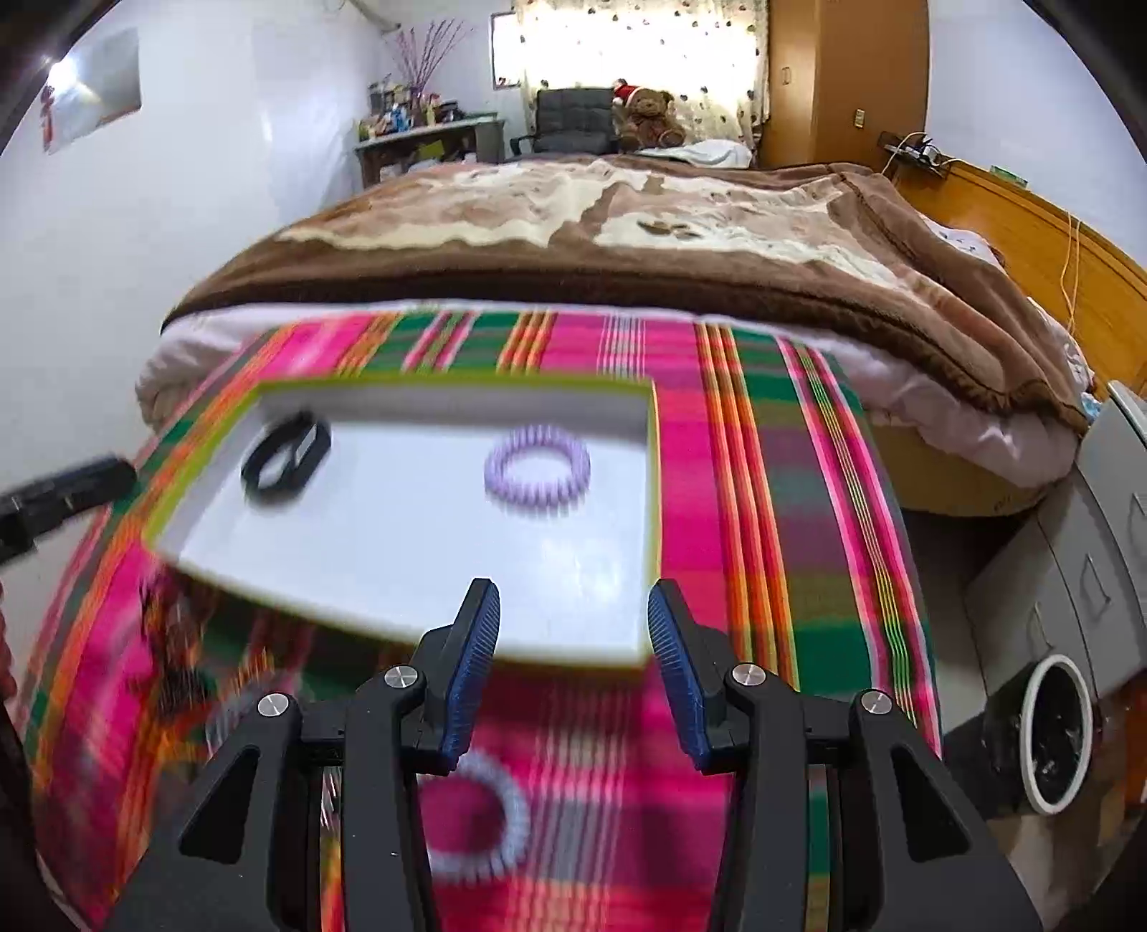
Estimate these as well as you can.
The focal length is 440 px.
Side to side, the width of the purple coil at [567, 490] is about 2.1 inches.
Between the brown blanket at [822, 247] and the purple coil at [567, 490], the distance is 35.7 inches.
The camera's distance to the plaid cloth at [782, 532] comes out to 7.8 inches.
